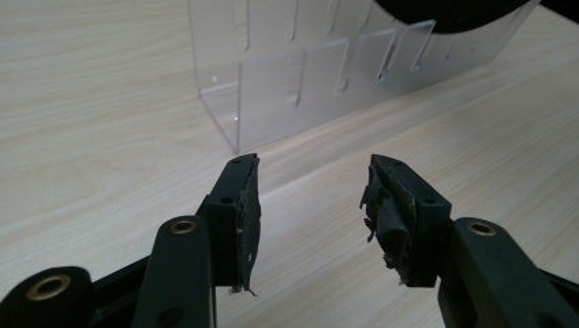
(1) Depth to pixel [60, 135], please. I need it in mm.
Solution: 191
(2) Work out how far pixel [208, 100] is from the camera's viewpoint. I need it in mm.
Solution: 229
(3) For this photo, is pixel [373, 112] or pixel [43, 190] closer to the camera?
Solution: pixel [43, 190]
